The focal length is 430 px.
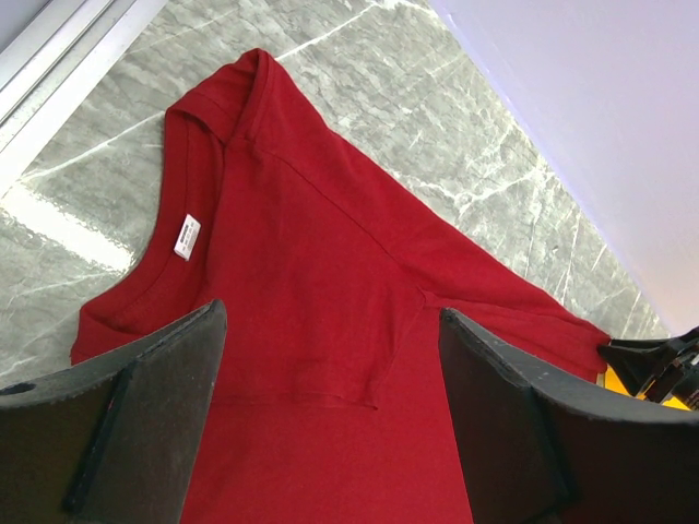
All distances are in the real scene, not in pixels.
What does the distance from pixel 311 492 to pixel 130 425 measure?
0.981 feet

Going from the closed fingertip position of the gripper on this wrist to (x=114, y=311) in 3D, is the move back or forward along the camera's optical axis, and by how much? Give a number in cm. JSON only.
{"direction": "forward", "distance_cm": 11.2}

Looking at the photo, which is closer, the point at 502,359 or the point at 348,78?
the point at 502,359

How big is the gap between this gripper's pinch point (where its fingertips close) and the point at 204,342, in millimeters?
43

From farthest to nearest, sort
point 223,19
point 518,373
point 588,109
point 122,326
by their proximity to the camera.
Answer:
point 588,109 → point 223,19 → point 122,326 → point 518,373

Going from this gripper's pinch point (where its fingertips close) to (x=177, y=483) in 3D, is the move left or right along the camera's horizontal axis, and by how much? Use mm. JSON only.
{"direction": "left", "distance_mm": 38}

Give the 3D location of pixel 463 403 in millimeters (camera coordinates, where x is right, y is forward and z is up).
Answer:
(32, 117, -38)

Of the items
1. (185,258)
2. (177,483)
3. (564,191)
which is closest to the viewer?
(177,483)

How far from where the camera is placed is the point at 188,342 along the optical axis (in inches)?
4.53

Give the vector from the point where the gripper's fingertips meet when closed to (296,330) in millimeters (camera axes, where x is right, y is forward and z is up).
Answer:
(-34, 185, -33)

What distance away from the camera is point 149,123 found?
28.1 cm

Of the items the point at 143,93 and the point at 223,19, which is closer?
the point at 143,93

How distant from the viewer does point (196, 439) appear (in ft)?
0.404

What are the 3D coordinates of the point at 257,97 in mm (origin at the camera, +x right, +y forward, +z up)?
(-64, 302, 119)

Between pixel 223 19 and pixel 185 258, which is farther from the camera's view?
pixel 223 19

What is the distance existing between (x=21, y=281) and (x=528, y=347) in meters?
0.501

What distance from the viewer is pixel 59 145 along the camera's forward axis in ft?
0.825

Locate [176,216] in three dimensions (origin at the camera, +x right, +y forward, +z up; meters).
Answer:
(-0.114, 0.283, 0.032)

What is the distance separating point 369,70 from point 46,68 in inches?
9.91

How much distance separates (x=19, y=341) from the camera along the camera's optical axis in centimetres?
23.9

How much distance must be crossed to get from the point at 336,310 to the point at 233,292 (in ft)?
0.303

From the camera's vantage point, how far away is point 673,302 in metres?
0.733

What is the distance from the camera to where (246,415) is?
1.023 ft

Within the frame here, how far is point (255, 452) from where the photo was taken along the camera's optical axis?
12.44 inches

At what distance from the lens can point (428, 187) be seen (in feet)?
1.420

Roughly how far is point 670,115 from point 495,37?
0.652 feet

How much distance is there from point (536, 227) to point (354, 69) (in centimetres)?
31.6
